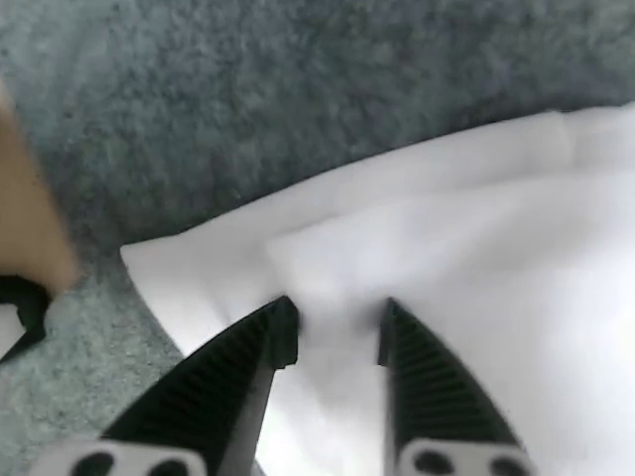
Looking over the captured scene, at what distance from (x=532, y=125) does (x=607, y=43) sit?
21 millimetres

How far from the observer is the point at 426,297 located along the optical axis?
0.120 metres

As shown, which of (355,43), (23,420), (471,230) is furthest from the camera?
(23,420)

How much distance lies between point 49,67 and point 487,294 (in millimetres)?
116

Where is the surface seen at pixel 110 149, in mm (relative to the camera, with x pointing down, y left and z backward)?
(-20, 49, -102)

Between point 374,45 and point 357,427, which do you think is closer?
point 374,45

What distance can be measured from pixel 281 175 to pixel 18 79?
59 mm

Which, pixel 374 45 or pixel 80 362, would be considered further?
pixel 80 362

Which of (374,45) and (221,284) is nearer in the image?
(374,45)

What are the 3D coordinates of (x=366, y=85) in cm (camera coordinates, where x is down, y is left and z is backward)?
(-3.3, -0.9, -9.6)

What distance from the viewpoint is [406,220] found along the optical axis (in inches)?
4.38

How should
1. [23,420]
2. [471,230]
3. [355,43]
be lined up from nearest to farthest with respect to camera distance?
[355,43], [471,230], [23,420]

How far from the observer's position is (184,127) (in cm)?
10.0

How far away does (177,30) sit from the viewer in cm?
9.0

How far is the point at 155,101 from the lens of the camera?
97 millimetres

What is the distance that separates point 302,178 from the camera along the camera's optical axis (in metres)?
0.106

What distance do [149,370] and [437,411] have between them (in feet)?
0.279

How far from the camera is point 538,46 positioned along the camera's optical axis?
92mm

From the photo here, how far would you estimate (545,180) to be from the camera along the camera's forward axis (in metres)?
0.106

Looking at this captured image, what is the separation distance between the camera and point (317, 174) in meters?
0.106

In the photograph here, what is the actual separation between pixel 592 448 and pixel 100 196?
16.0cm

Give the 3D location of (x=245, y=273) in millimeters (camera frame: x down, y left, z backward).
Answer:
(9, 22, -118)

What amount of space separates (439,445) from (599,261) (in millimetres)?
69
